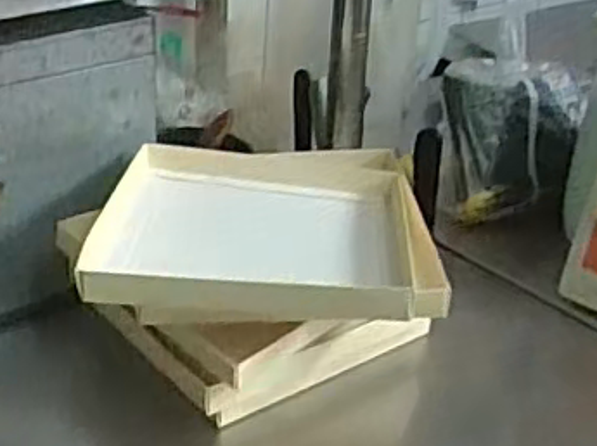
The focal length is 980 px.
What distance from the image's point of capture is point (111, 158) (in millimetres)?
829

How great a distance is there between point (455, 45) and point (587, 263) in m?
0.422

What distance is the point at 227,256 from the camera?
0.746m

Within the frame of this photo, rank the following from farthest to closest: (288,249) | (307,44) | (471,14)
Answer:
1. (471,14)
2. (307,44)
3. (288,249)

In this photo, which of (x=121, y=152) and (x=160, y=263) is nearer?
(x=160, y=263)

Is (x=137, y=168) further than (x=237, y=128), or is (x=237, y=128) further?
(x=237, y=128)

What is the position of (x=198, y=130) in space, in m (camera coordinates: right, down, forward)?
(-0.111, -0.102, 1.071)

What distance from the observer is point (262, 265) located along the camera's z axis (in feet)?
2.435

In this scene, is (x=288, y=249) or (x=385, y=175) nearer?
(x=288, y=249)

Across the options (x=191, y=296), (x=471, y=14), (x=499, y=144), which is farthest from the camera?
(x=471, y=14)

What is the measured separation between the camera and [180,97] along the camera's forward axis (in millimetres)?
1083

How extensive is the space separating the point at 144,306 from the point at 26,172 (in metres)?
0.183

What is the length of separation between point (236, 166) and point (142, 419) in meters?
0.248

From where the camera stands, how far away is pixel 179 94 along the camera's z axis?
1.084 meters

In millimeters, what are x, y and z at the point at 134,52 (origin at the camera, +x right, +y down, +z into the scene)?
(-137, -142, 807)

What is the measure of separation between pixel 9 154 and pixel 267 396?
280 millimetres

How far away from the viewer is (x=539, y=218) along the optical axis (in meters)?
1.019

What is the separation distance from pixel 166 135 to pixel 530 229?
1.312ft

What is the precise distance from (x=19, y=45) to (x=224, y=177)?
206 millimetres

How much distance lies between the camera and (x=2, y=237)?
79.6cm

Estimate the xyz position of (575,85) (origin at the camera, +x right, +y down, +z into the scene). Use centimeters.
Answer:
(30.2, -15.1, 107.4)

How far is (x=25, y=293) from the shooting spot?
0.839 m

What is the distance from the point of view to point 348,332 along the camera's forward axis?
754mm
